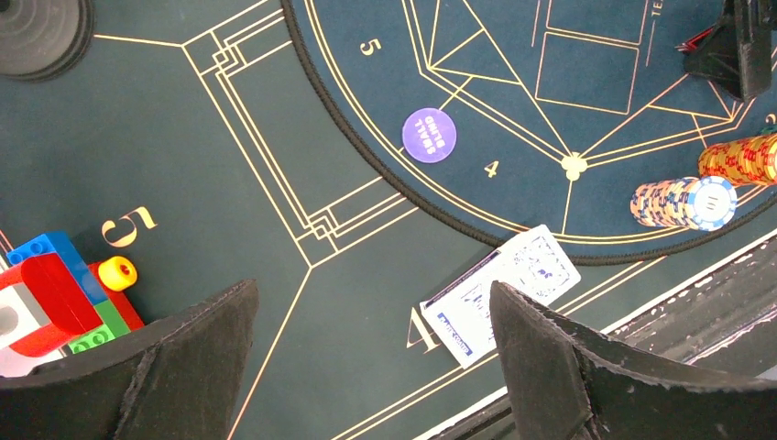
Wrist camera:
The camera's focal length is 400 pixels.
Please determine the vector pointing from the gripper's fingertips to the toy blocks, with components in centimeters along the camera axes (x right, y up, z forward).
[-22.8, -2.5, 12.2]
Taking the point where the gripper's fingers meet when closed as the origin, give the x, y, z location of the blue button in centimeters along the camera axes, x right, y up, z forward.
[3.8, 10.1, 19.5]
